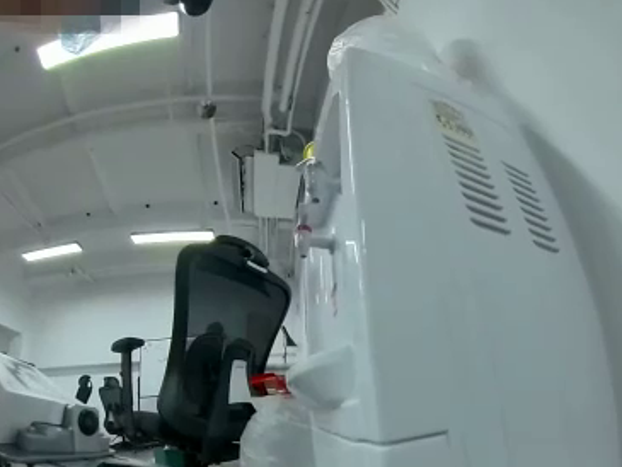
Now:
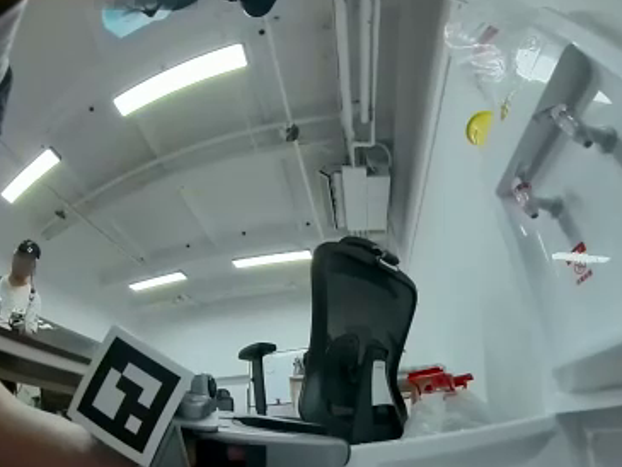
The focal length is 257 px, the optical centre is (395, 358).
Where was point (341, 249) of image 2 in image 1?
[210, 249]
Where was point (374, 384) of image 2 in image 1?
[231, 383]
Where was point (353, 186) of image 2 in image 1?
[264, 172]
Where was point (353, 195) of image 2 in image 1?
[263, 180]
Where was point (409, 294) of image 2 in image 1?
[282, 294]
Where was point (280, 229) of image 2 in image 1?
[185, 205]
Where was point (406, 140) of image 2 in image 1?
hidden
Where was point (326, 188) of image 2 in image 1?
[236, 170]
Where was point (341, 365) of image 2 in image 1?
[203, 363]
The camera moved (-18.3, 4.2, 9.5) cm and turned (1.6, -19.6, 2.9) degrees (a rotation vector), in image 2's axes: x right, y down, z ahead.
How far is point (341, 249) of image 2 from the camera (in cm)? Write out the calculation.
In image 1: (210, 249)
Lens distortion: too large to triangulate
Estimated depth ≈ 79.9 cm
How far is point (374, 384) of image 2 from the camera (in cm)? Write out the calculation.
In image 1: (231, 383)
Lens distortion: too large to triangulate
Estimated depth ≈ 84.0 cm
